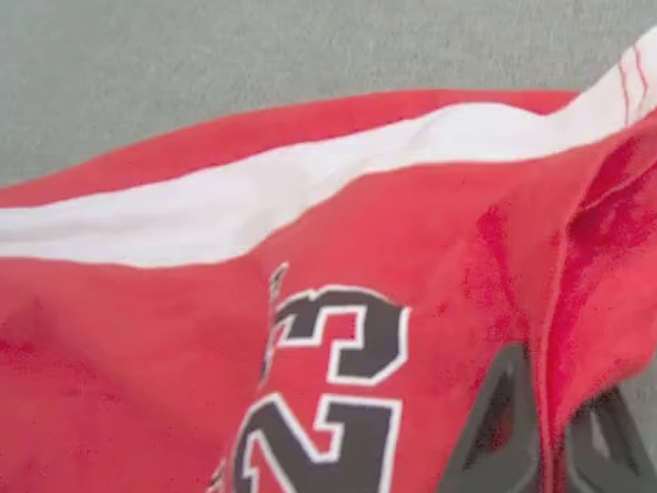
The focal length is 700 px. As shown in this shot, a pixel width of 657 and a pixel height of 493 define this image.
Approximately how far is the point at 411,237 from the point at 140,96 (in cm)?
20.3

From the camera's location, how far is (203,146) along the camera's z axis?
0.246 meters

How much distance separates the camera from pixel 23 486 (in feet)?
0.668

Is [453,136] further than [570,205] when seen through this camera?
Yes

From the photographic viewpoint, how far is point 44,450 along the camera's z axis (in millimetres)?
205

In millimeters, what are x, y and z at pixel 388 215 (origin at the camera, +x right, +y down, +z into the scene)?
(14, -7, 166)

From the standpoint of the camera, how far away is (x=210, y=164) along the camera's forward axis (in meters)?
0.239

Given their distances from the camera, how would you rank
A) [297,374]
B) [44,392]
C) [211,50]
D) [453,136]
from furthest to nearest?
[211,50], [44,392], [453,136], [297,374]

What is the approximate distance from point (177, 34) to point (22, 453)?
0.666ft

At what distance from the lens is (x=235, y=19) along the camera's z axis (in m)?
0.333

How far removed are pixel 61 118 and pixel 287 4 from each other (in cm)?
10.8

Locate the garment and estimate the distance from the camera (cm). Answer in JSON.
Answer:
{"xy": [79, 418], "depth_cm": 20.7}

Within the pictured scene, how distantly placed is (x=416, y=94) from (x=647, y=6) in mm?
90

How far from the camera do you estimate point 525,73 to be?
0.775 ft

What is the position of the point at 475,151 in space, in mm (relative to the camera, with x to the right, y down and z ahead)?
(38, -25, 184)

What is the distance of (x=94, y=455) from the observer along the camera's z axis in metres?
0.201

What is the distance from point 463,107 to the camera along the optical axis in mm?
201

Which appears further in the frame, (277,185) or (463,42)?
(463,42)
